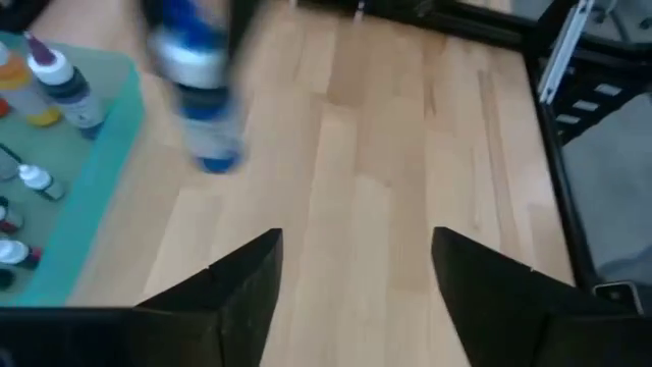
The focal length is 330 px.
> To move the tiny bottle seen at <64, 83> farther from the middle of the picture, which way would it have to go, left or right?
left
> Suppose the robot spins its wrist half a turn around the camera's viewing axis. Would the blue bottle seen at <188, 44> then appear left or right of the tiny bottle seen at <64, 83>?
left
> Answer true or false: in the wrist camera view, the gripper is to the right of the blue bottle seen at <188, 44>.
true
